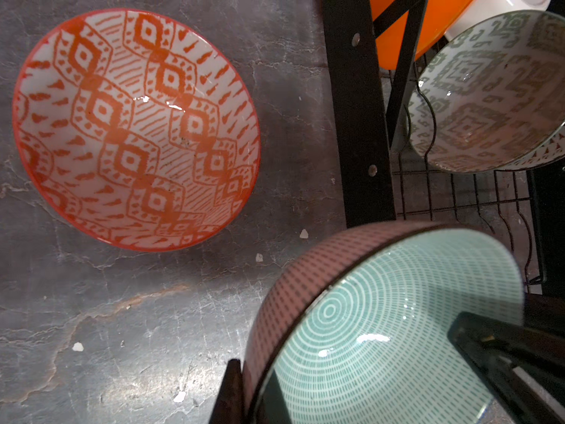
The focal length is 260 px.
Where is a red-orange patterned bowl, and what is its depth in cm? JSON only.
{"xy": [136, 122], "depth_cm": 16.9}
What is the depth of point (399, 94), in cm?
17.2
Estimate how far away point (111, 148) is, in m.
0.162
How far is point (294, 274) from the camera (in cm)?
8.0
